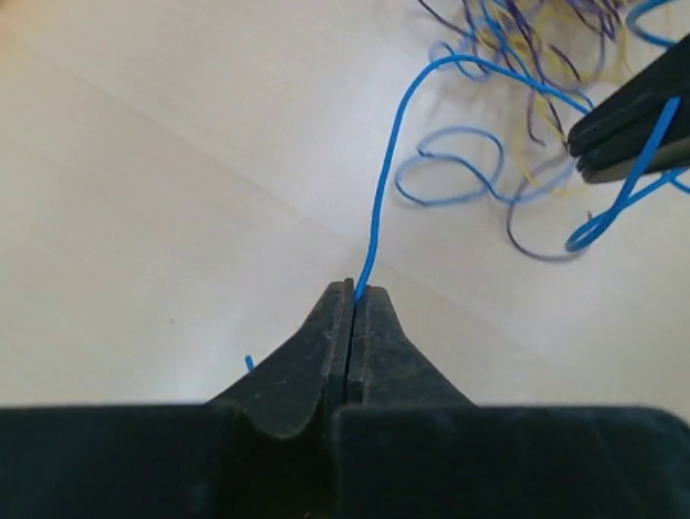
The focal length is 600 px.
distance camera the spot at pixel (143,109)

0.33 metres

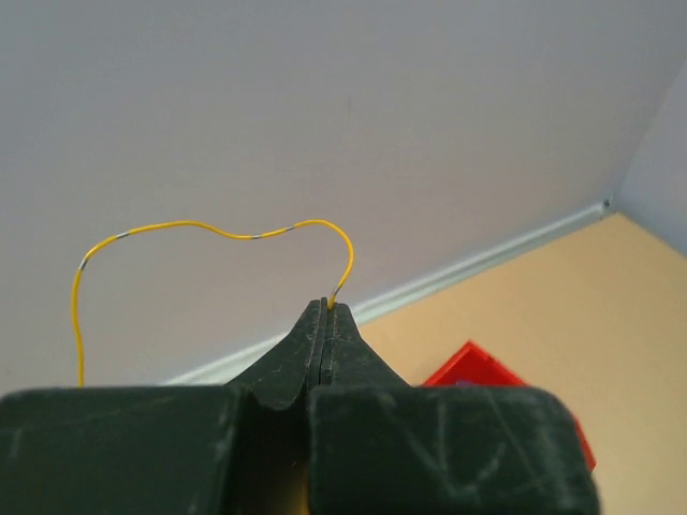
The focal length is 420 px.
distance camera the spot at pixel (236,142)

0.40 metres

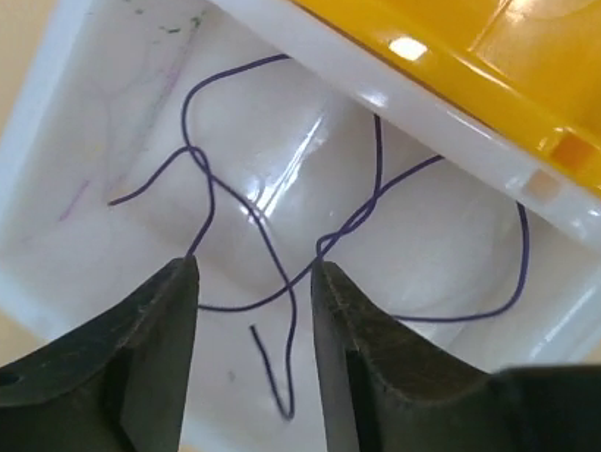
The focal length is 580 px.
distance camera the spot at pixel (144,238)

0.23 metres

